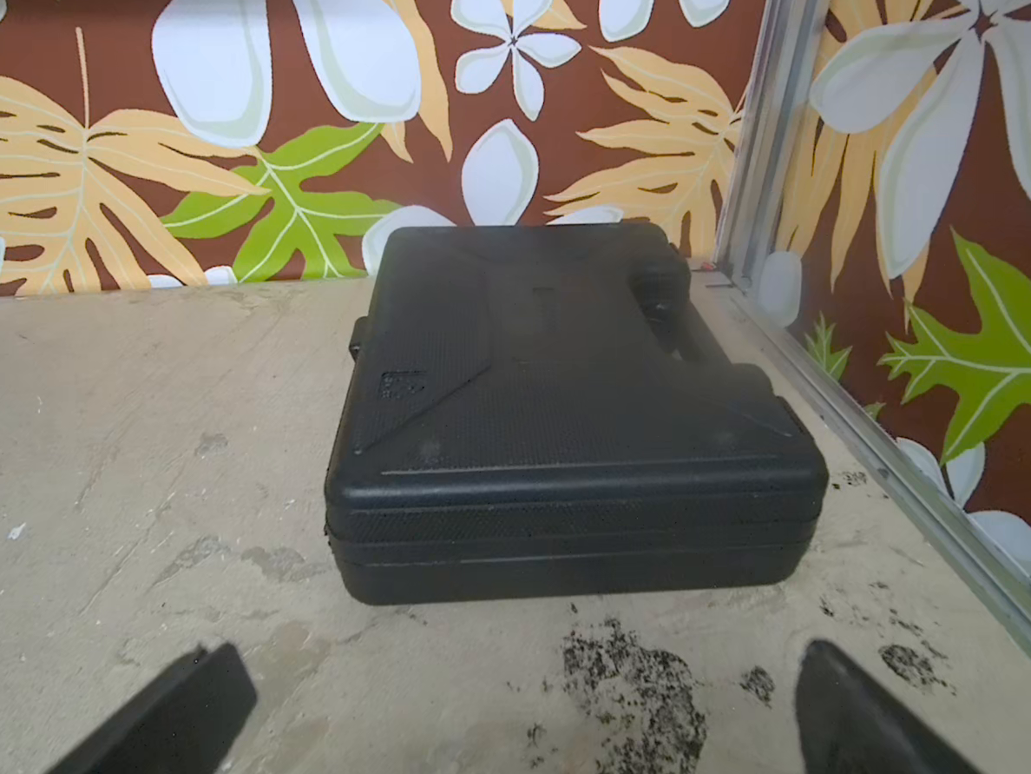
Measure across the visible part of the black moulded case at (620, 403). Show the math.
Physical span ≈ 17.8 cm
Edge pixels: (341, 419), (775, 395)
Apparent span = √((775 - 341)² + (419 - 395)²) = 435 px
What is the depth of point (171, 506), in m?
0.280
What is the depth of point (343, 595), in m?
0.243
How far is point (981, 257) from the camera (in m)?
0.327
